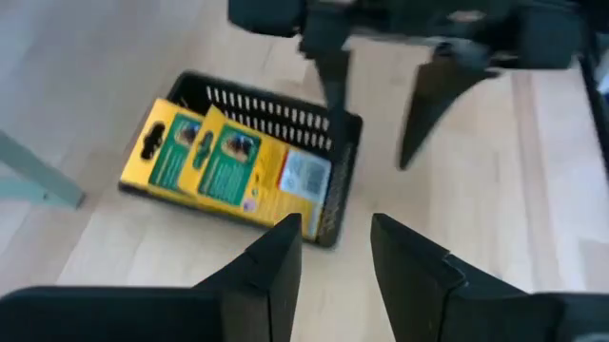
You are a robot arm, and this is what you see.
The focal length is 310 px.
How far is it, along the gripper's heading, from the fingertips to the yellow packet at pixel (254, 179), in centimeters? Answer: 12.7cm
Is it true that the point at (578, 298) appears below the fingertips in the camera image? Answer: yes
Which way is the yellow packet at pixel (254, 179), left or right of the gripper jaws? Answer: left
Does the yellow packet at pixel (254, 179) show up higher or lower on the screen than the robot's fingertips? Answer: higher
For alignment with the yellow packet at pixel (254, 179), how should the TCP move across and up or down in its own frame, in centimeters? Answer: 5.2cm to the left; 3.0cm down
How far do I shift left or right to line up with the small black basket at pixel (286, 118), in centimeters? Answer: 2.7cm to the left
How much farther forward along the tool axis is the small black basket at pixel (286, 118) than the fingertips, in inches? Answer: 6.1in
